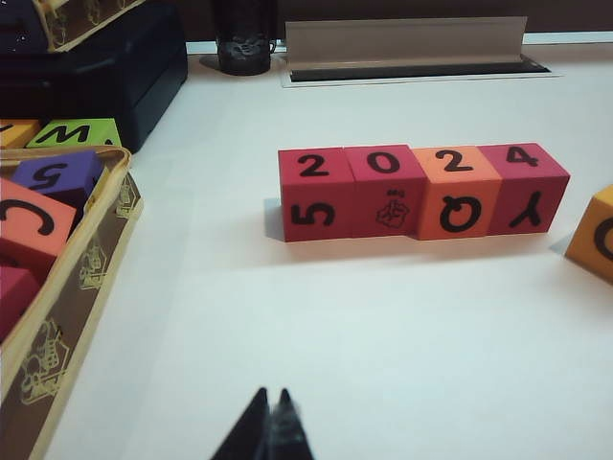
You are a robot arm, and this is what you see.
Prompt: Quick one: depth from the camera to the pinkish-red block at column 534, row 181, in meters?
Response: about 0.304 m

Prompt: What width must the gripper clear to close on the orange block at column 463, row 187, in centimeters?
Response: about 5.2 cm

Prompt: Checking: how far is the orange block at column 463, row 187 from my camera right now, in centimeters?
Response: about 30.0 cm

